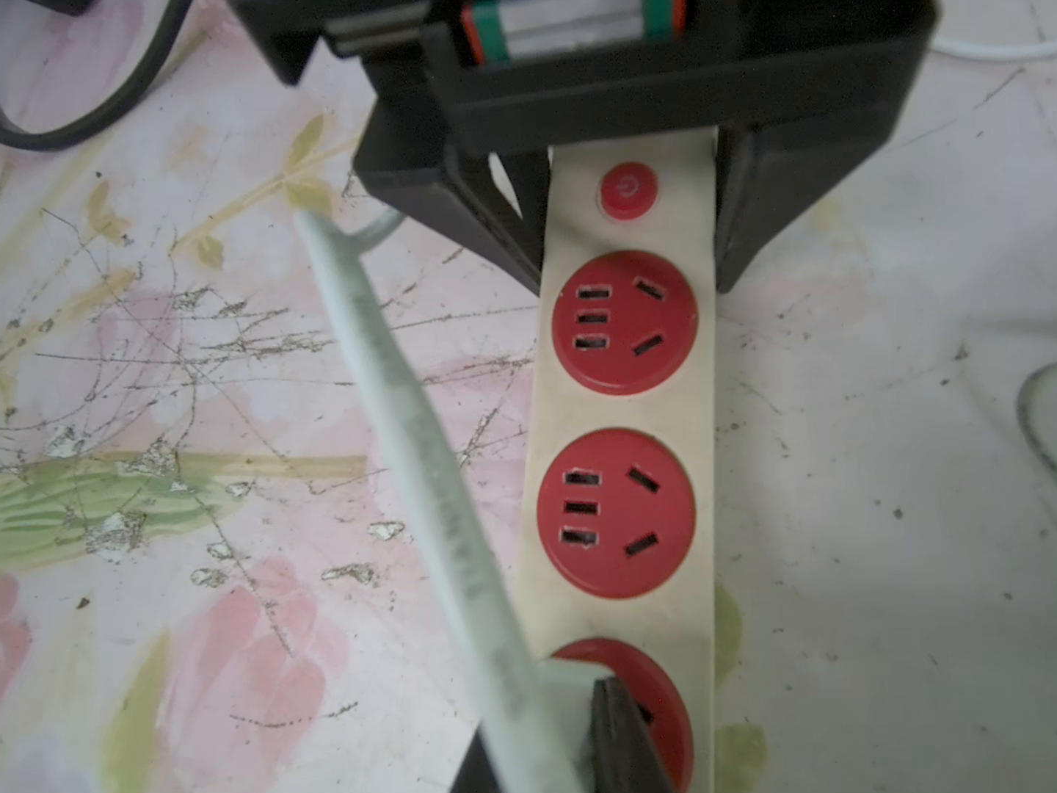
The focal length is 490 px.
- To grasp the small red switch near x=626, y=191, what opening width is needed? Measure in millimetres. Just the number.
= 16
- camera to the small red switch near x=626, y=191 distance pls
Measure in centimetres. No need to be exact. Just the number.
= 13
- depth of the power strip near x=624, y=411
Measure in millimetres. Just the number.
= 119
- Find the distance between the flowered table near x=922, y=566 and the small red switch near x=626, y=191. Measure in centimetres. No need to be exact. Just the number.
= 12
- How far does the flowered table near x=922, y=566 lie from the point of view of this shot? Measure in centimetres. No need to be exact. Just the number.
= 13
